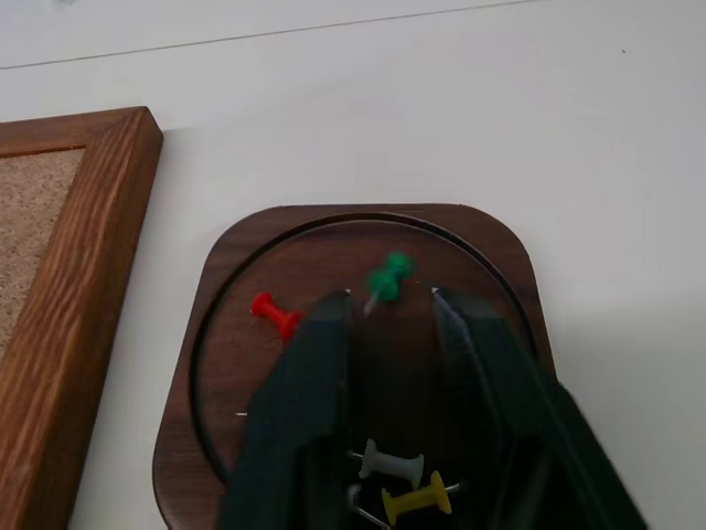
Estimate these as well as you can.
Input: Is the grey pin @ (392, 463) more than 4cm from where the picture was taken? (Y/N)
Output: Y
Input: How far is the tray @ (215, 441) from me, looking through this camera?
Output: 9.8cm
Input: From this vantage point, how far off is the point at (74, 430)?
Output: 10.5cm
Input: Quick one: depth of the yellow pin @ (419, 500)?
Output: 8.5cm
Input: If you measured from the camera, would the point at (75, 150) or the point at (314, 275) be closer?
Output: The point at (314, 275)
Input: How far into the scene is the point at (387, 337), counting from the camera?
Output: 10.8cm
